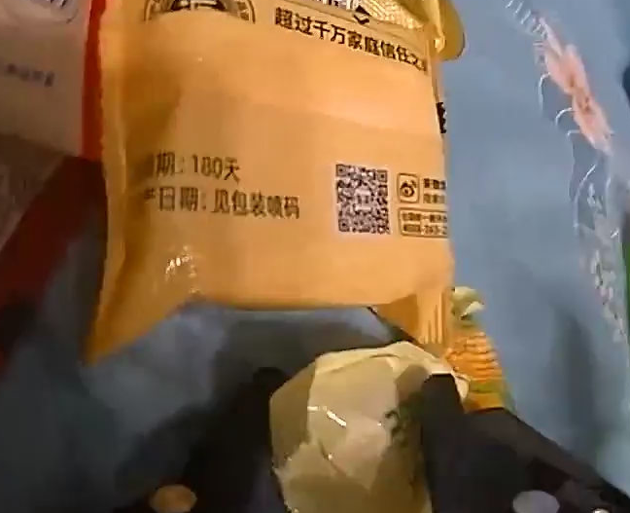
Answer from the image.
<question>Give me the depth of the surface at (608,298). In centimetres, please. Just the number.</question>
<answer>29.1</answer>
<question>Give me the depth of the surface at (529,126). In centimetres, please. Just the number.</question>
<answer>27.5</answer>
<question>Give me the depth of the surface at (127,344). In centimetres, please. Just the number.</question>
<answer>9.9</answer>
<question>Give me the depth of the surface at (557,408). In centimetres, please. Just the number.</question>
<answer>20.9</answer>
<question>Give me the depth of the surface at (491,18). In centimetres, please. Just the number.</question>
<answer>29.0</answer>
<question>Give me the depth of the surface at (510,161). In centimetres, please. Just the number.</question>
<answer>24.3</answer>
